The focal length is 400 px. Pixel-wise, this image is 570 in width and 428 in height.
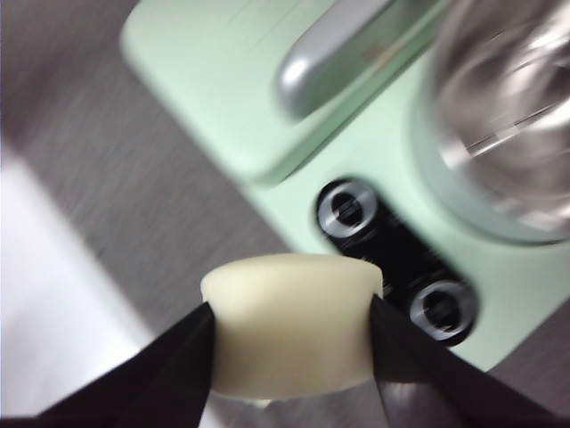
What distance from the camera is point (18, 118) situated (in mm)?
398

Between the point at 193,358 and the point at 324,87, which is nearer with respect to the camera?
the point at 193,358

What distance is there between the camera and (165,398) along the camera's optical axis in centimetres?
8.0

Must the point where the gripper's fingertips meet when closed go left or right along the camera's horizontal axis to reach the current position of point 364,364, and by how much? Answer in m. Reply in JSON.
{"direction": "right", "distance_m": 0.019}

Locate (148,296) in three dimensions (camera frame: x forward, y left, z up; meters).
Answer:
(0.353, 0.126, -0.074)

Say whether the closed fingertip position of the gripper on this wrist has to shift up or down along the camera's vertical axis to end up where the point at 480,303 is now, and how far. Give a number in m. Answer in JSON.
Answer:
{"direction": "down", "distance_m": 0.029}

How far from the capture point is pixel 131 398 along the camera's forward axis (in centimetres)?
7.1

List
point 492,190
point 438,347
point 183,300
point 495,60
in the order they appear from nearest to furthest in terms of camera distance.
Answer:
point 438,347, point 492,190, point 495,60, point 183,300

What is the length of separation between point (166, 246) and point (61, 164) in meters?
0.134

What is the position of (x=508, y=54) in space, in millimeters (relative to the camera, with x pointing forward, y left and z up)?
(231, -124, 90)

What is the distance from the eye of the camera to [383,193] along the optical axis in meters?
0.280

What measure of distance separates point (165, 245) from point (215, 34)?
0.182 metres

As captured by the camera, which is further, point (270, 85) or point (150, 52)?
point (150, 52)

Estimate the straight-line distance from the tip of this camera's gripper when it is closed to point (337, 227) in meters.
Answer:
0.144

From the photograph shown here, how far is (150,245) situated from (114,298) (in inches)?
2.21

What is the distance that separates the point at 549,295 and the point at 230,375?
23.4cm

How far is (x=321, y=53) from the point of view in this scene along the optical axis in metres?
0.225

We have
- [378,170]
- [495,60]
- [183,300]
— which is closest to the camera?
[495,60]

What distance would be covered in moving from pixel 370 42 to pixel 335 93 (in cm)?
3.8

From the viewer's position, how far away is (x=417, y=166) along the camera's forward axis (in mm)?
266

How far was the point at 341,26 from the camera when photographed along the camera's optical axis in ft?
0.736

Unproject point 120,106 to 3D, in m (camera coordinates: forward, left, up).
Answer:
(0.382, 0.162, 0.100)

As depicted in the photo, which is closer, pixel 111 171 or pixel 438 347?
pixel 438 347

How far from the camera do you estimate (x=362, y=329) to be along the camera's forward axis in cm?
11.2

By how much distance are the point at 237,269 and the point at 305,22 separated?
0.698 feet

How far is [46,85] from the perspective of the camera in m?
0.398

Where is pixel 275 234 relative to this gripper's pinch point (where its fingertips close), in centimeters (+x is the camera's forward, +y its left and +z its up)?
(22.0, 1.5, 1.0)
